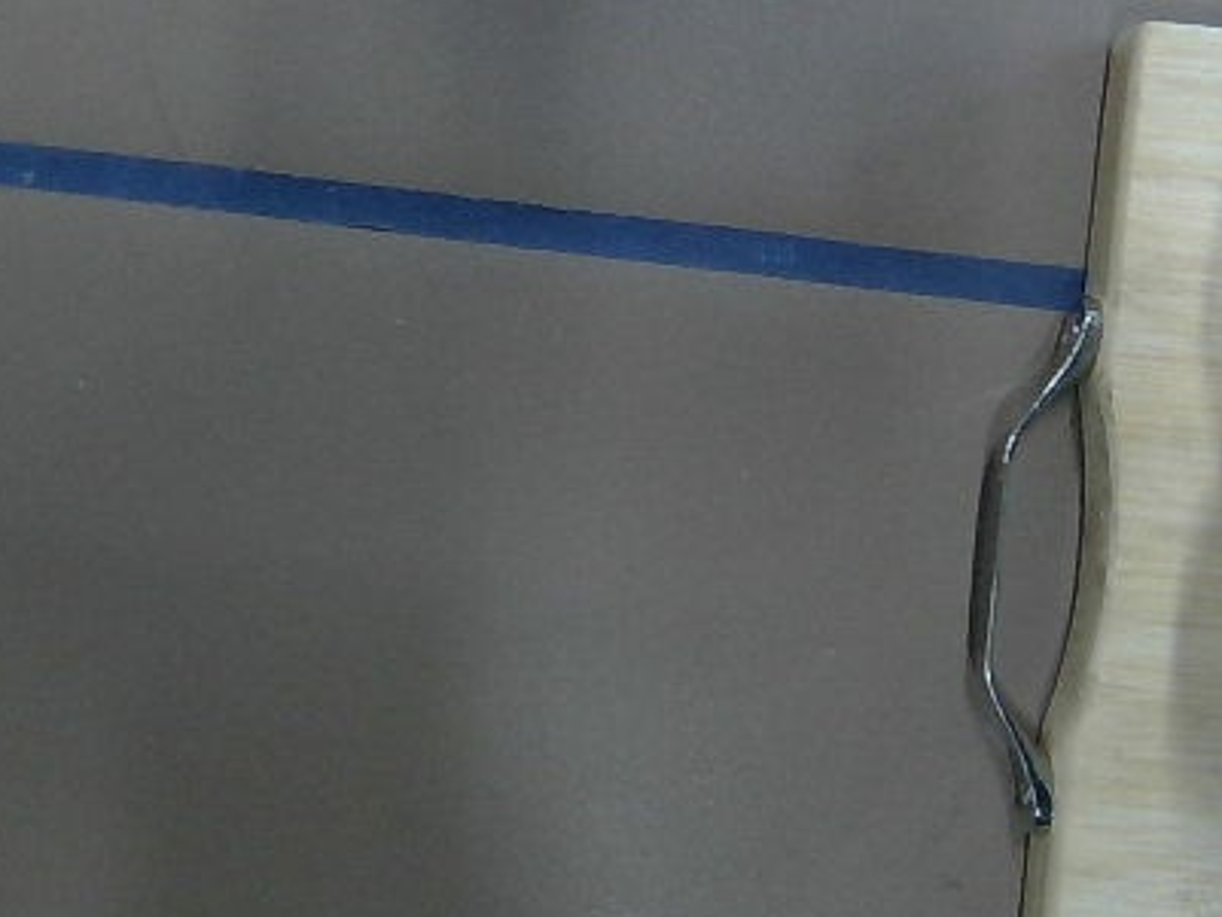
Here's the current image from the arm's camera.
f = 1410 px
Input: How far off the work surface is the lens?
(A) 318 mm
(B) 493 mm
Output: (A) 318 mm
